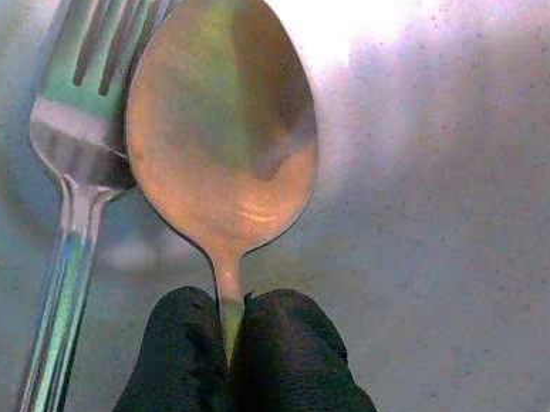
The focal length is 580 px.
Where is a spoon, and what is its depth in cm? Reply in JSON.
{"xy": [220, 112], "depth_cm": 10.7}
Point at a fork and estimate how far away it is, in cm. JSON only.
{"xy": [76, 171], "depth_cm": 10.6}
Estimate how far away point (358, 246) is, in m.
0.123
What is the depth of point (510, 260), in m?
0.106
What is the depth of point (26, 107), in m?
0.113
